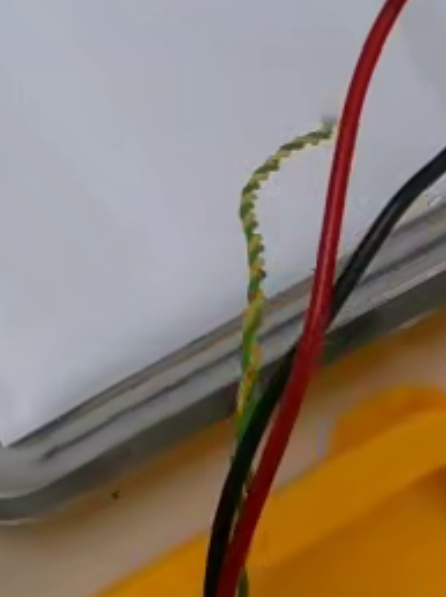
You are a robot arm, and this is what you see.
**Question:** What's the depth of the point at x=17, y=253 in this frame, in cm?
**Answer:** 31.5

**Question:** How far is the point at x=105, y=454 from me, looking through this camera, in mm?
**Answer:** 296

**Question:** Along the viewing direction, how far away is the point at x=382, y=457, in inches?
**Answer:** 9.9

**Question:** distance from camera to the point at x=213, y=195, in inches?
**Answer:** 12.1

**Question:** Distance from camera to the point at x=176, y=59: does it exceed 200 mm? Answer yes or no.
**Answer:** Yes.

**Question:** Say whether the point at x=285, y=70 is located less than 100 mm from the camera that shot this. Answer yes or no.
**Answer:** No.

